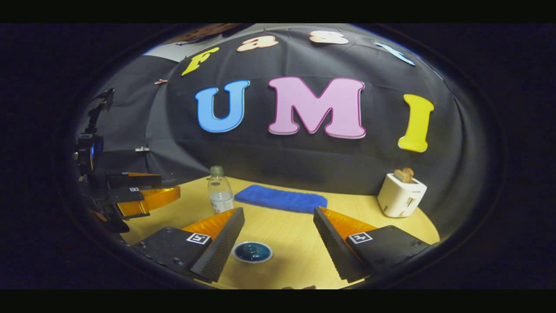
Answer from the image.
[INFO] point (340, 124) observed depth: 419 millimeters
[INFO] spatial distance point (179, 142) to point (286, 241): 929 millimeters
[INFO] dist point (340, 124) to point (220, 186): 462 millimeters
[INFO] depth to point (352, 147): 439 millimeters
